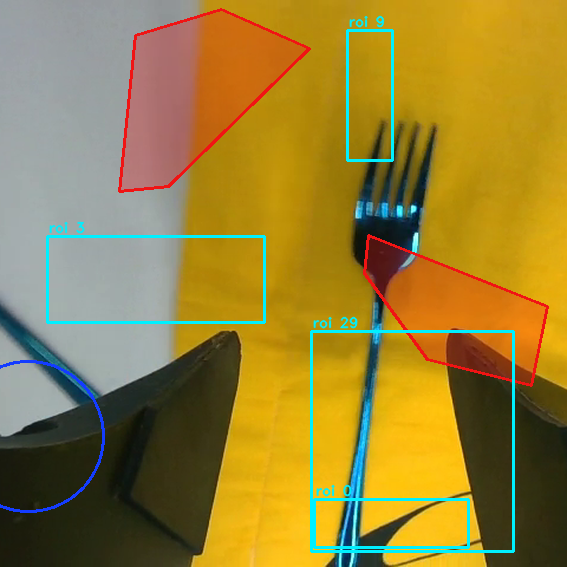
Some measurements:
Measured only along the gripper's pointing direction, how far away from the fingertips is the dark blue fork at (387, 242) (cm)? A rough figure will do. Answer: ~4 cm
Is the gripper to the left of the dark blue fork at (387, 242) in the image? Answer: Yes
